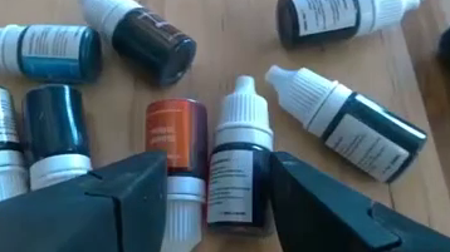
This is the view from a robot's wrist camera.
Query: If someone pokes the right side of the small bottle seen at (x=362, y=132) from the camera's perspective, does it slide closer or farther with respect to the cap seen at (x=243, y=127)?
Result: closer
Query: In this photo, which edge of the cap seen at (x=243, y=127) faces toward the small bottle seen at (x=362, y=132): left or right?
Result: right
